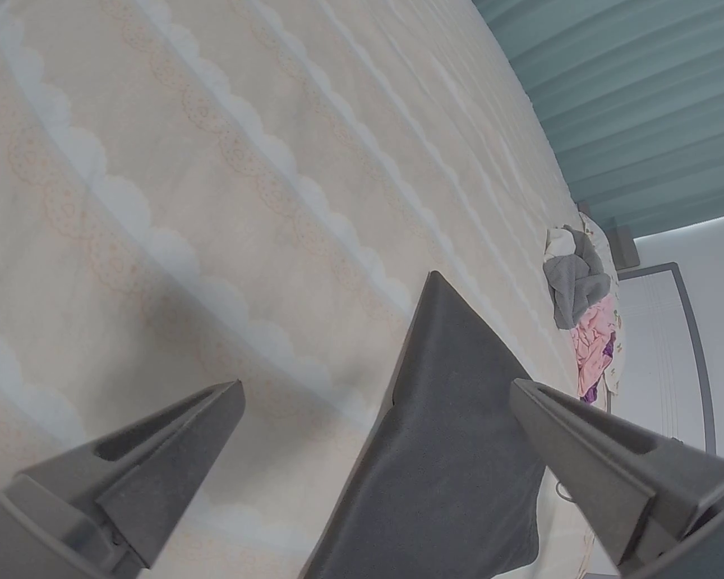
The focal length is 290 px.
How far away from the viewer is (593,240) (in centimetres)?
106.4

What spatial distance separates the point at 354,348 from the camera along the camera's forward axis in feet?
0.54

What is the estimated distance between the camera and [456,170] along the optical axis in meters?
0.28

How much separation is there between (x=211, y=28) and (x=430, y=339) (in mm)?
242

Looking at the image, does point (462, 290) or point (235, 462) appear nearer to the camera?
point (235, 462)

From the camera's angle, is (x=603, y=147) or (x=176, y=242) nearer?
(x=176, y=242)

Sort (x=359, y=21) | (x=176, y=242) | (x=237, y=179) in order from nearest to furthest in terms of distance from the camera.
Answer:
(x=176, y=242) → (x=237, y=179) → (x=359, y=21)

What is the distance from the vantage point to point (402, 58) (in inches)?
9.82

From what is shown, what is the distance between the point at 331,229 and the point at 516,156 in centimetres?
49.8

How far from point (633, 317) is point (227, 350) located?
5.448 ft

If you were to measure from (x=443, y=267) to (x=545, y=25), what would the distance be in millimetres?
1491

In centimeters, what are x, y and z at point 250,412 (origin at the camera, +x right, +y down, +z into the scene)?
(-4.9, 5.5, 12.1)

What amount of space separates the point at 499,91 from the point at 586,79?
97.3 centimetres

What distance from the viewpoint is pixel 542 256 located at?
18.61 inches

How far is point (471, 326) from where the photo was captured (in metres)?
0.23

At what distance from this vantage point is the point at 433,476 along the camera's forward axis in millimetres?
178

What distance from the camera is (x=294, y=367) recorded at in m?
0.14

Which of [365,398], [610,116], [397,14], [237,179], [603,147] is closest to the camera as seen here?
[237,179]

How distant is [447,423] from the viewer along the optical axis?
0.19 m

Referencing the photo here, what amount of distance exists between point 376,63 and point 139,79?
20.4 centimetres

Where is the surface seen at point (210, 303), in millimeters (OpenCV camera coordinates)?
(-64, 7, 116)

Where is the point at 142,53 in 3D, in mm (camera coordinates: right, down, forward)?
(-112, -111, 93)

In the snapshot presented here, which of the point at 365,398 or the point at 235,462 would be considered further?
the point at 365,398
